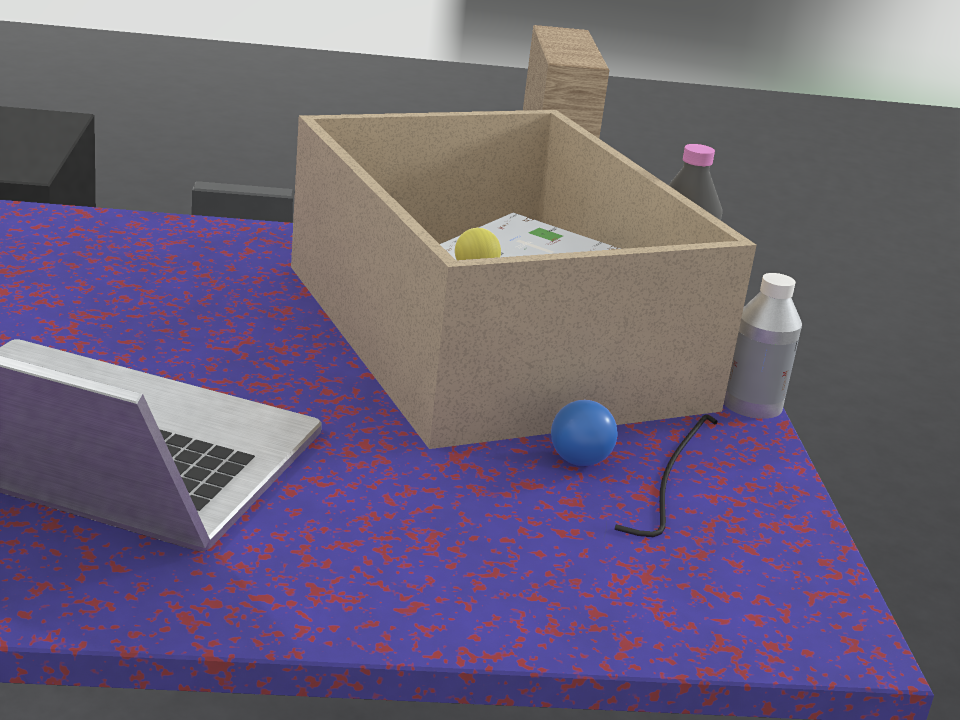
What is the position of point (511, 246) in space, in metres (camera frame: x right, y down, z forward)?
(0.031, -0.111, 1.376)

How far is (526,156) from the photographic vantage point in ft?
5.170

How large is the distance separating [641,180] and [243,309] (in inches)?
16.53

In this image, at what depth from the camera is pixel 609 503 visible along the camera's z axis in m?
1.163

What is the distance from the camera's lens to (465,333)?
46.14 inches

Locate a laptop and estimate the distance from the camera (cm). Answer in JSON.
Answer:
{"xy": [125, 451], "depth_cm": 94.2}

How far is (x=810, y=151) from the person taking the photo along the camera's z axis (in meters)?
5.195

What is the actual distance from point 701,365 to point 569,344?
0.147 m

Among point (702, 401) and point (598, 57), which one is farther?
point (598, 57)

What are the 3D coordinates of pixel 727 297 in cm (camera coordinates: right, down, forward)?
(22.3, -5.6, 127.2)

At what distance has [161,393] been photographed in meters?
1.223

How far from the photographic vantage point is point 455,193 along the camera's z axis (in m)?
1.560

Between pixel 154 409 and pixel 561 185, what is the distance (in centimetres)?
56.6

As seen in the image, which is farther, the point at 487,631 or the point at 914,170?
the point at 914,170

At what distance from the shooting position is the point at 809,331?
370.6 centimetres

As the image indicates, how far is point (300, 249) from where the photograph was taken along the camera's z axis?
1.493 m

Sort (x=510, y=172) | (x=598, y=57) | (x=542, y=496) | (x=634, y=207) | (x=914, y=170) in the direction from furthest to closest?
(x=914, y=170) > (x=598, y=57) > (x=510, y=172) > (x=634, y=207) > (x=542, y=496)

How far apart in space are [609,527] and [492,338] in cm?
18.7
